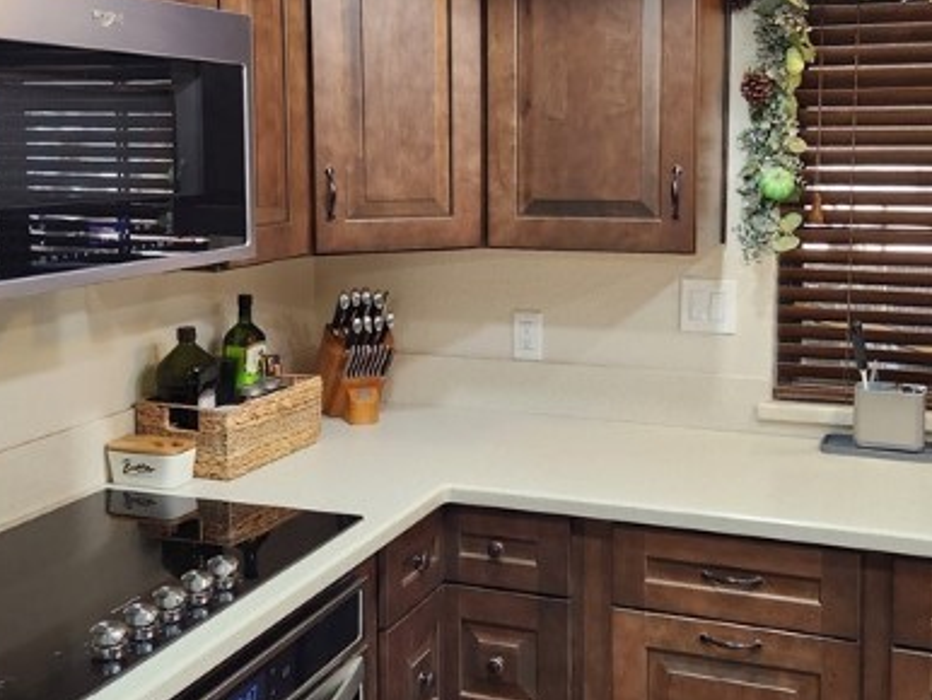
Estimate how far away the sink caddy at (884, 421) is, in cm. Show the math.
Edge pixels: (852, 416), (926, 416)
Actual size: about 16.1 cm
Apparent size = 926 - 852 = 74 px
Focal length: about 1230 px
Depth = focal length * actual size / apparent size = 1230 * 16.1 / 74 = 267.6 cm
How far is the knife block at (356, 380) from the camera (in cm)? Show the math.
Edge pixels: (357, 331), (357, 423)
Actual size: about 22.6 cm
Apparent size = 423 - 331 = 92 px
Depth = focal length * actual size / apparent size = 1230 * 22.6 / 92 = 302.2 cm
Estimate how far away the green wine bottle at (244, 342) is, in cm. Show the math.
Edge pixels: (246, 293), (239, 402)
Actual size: about 24.6 cm
Apparent size = sqrt((246 - 239)^2 + (402 - 293)^2) = 109 px
Depth = focal length * actual size / apparent size = 1230 * 24.6 / 109 = 277.6 cm
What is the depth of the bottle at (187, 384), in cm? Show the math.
Edge pixels: (197, 332), (168, 414)
Actual size: about 18.4 cm
Apparent size = sqrt((197 - 168)^2 + (414 - 332)^2) = 87 px
Depth = focal length * actual size / apparent size = 1230 * 18.4 / 87 = 260.1 cm
